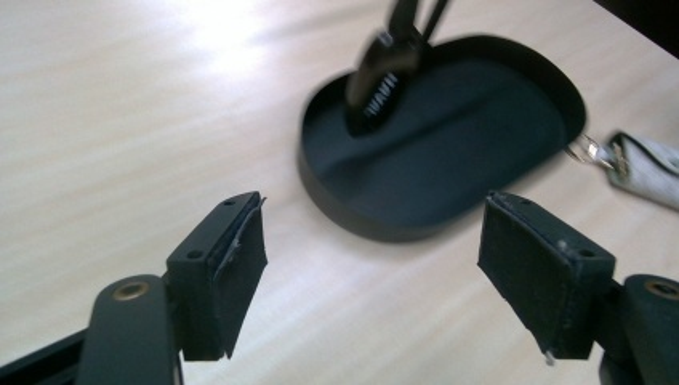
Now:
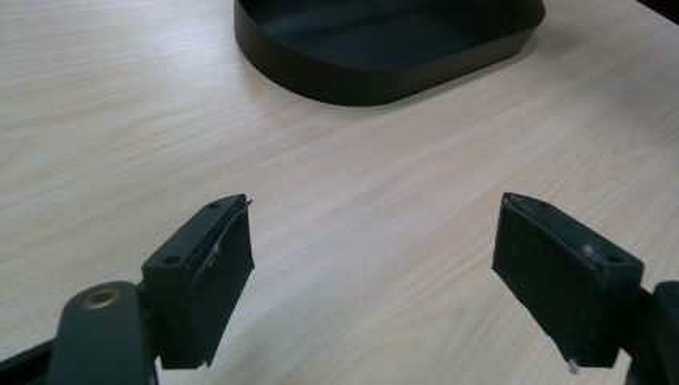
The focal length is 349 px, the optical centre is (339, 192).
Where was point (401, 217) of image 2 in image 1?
[446, 368]
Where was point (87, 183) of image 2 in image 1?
hidden
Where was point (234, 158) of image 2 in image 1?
[305, 312]
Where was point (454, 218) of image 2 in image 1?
[492, 367]
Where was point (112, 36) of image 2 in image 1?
[196, 181]
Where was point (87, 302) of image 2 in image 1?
on the gripper
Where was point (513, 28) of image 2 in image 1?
[554, 124]
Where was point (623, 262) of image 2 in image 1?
on the gripper
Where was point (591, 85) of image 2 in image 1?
[630, 190]
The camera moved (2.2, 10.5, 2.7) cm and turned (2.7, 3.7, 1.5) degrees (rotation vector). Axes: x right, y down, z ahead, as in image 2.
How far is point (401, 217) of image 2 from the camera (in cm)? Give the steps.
Same point in image 1: (446, 368)
Lens distortion: small
With the camera's turn undone = (446, 368) rotated by (-2.7, -3.7, -1.5) degrees = (429, 383)
Shift in y = 383 - 217 = 166 px
Pixels from centre = 383 - 192 = 191 px
Depth = (focal length * move down - pixels from centre * move ahead) / shift = (349 * 10.5 - 191 * 2.7) / 166 = (3664.5 - 515.7) / 166 = 3148.8 / 166 = 19.0 cm
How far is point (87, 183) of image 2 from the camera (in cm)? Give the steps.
Same point in image 1: hidden, so can't triangulate
Depth by eye: about 16.0 cm
